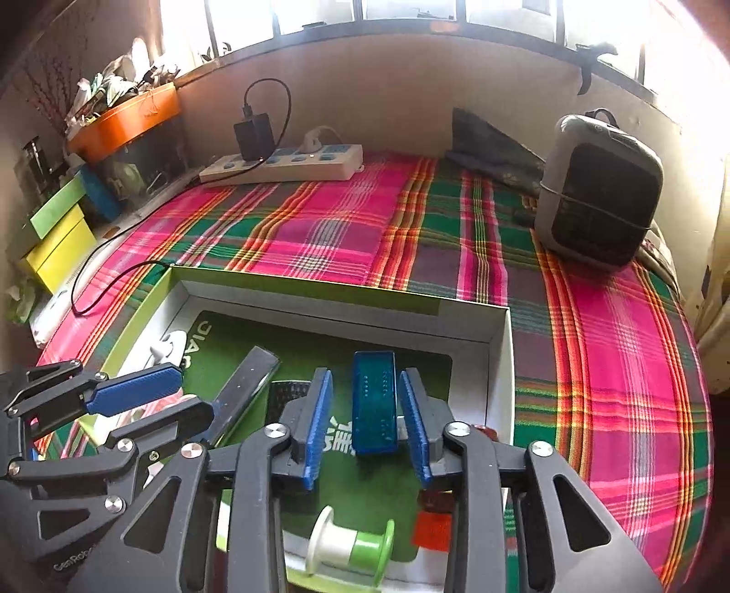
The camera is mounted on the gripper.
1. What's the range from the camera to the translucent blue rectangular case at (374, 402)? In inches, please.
around 5.2 inches
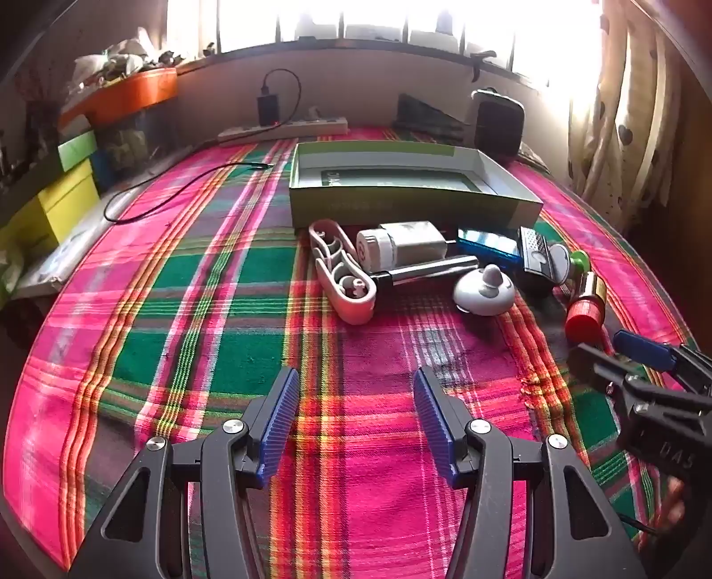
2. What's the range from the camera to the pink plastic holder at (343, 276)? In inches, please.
around 6.5 inches
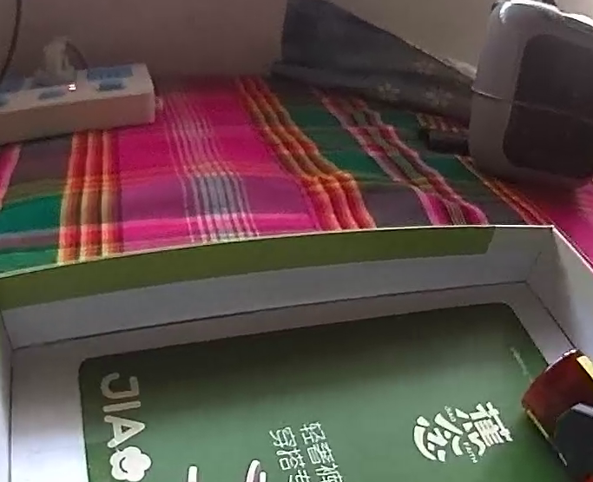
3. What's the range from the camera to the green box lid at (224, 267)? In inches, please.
around 7.6 inches
